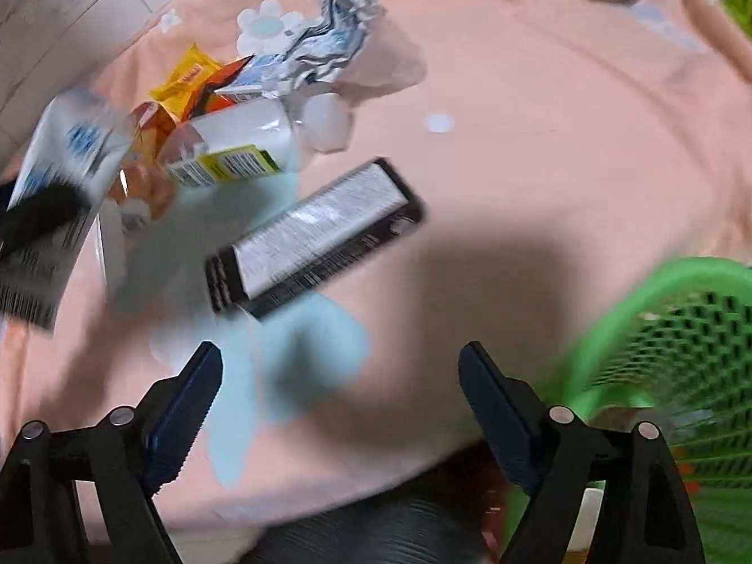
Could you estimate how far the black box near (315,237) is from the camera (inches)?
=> About 7 in.
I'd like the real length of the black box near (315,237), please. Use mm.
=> About 126 mm.
